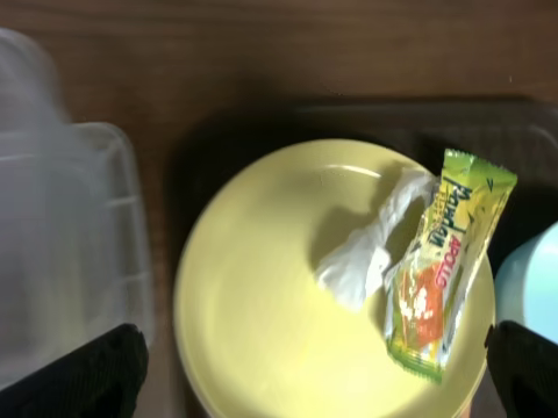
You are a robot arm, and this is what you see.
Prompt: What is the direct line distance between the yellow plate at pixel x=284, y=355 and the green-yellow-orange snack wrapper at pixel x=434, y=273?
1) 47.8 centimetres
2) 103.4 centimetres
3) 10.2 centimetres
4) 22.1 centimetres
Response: 3

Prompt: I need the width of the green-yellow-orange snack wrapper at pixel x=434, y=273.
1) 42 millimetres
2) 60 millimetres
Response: 1

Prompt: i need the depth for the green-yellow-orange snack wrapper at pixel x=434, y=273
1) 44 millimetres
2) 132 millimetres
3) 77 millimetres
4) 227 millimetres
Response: 4

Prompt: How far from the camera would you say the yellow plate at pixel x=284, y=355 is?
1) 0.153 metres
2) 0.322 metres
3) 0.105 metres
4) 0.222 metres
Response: 4

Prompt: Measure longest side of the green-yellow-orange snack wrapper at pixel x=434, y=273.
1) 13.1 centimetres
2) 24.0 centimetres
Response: 1

